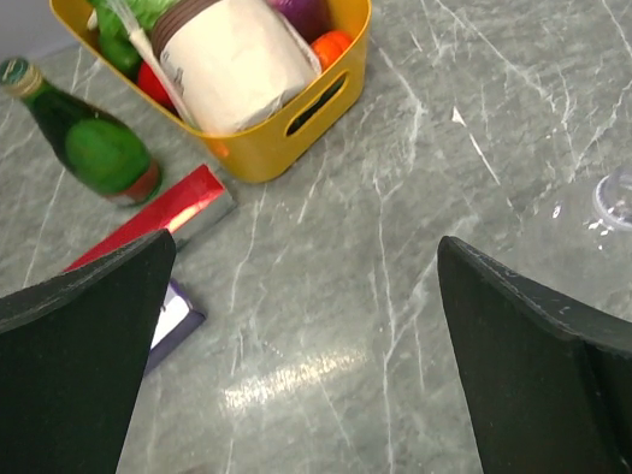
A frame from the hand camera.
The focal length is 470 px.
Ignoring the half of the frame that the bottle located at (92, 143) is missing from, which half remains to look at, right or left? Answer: left
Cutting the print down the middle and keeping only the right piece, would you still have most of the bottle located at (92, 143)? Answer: no
